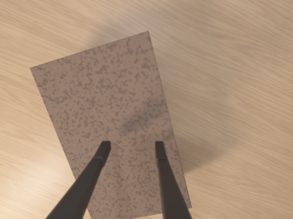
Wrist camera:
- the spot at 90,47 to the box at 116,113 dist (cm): 8.5
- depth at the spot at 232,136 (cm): 14.7
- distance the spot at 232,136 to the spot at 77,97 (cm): 16.6
